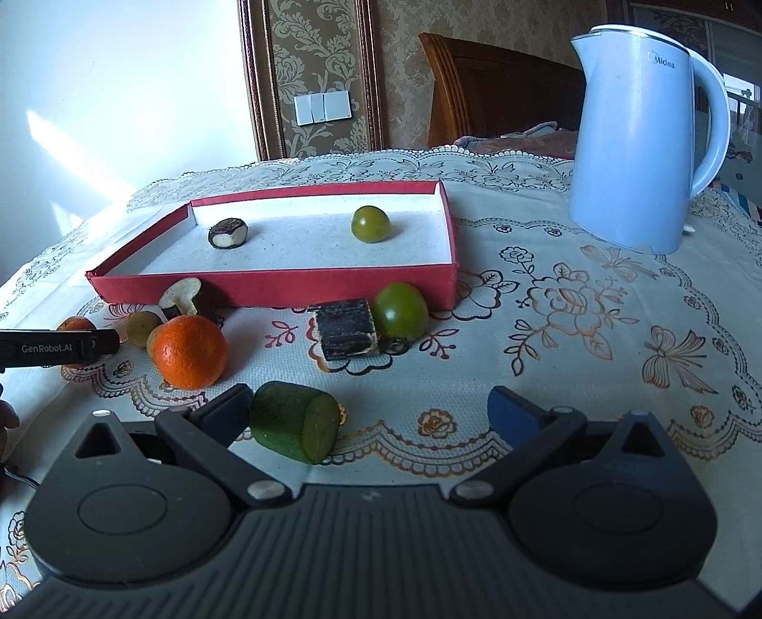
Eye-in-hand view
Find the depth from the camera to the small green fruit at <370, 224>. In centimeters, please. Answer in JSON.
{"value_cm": 30.0}
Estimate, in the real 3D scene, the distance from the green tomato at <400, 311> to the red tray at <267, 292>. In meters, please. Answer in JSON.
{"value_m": 0.098}
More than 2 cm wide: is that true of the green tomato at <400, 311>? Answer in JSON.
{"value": true}
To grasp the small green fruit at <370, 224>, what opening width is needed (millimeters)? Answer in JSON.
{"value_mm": 35}
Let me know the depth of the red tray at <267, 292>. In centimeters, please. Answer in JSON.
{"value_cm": 23.5}
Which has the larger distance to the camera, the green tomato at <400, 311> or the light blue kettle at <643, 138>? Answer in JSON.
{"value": "light blue kettle"}
